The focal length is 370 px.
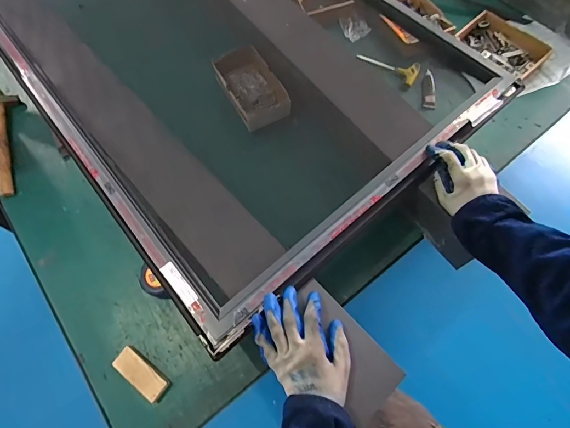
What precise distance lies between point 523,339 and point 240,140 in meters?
0.649

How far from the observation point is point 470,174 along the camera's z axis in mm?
546

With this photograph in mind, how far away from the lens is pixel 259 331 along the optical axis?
19.98 inches

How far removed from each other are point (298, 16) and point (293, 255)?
1.809 ft

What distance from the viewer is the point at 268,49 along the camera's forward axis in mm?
764

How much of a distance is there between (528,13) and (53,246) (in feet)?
4.034

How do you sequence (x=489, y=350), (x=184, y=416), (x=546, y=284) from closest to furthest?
(x=546, y=284)
(x=184, y=416)
(x=489, y=350)

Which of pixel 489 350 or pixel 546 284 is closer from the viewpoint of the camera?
pixel 546 284

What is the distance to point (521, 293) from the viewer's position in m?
0.492

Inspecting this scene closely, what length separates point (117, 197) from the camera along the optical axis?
0.595m

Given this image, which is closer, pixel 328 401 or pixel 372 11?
pixel 328 401

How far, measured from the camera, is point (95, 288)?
0.696m

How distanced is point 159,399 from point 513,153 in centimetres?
79.2

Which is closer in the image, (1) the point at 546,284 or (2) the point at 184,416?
(1) the point at 546,284

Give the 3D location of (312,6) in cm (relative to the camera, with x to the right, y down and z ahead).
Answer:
(7.4, -55.8, 97.7)

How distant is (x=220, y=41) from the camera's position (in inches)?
36.36

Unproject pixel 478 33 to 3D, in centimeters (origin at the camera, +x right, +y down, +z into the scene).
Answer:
(46.5, -43.4, 88.0)

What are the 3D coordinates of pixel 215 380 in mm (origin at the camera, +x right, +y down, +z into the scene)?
(-113, 271, 624)

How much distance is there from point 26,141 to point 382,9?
2.746 ft

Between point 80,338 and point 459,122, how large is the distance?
746 mm

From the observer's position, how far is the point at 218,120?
82.1cm

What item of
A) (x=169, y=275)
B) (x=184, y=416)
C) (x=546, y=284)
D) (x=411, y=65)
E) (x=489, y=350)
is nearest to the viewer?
(x=546, y=284)

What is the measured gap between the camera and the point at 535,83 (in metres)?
0.865
